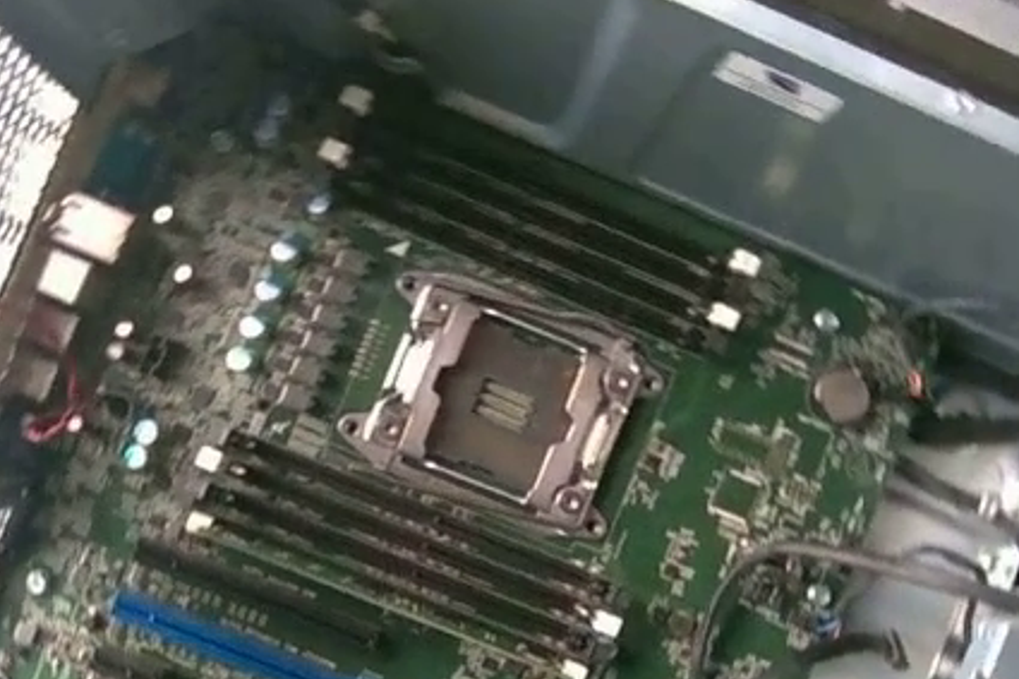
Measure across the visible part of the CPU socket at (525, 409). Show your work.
True size ≈ 8.5 cm
Endpoints: (392, 363), (614, 440)
Size in the image = sqrt((614 - 392)^2 + (440 - 363)^2) = 235 px
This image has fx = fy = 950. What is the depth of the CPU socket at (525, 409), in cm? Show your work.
Distance = focal length * true size / size in the image = 950 * 8.5 / 235 = 34.4 cm
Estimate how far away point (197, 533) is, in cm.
31.8
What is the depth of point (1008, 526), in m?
0.36
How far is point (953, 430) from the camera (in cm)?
36.7
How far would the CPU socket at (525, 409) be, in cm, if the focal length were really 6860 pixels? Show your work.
Distance = focal length * true size / size in the image = 6860 * 8.5 / 235 = 248.1 cm
